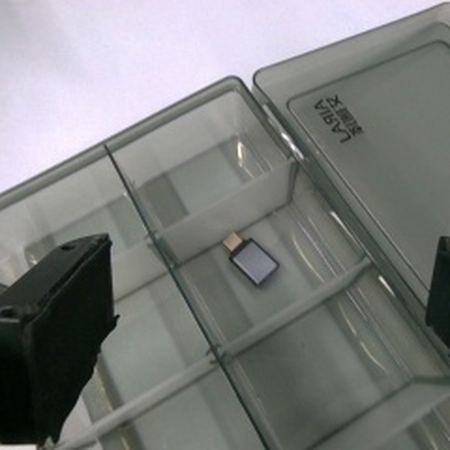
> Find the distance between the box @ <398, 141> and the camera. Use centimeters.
20 cm
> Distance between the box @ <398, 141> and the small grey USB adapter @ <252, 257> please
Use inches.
4 in
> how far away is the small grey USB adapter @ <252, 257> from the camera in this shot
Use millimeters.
183 mm
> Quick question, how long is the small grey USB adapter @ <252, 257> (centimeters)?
3 cm
